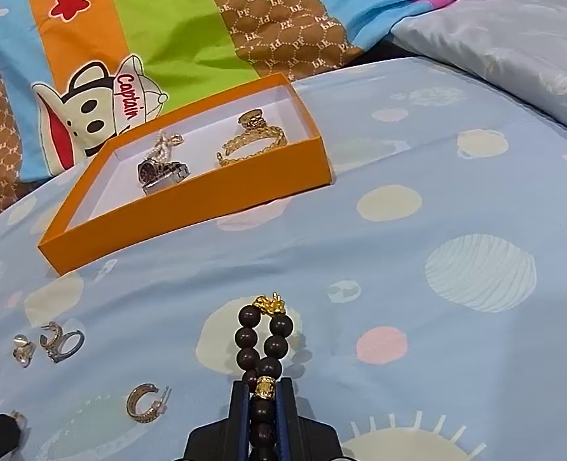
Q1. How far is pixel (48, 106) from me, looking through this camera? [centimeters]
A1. Seen from the camera, pixel (48, 106) lies at a depth of 52.3cm.

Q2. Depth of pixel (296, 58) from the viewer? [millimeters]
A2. Pixel (296, 58) sits 507mm from the camera.

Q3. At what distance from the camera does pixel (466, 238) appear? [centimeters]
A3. Pixel (466, 238) sits 17.1cm from the camera.

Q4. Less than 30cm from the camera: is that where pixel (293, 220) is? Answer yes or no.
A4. Yes

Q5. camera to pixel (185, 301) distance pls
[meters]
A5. The estimated depth of pixel (185, 301) from the camera is 0.193m.

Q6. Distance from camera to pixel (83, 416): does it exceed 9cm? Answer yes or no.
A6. Yes

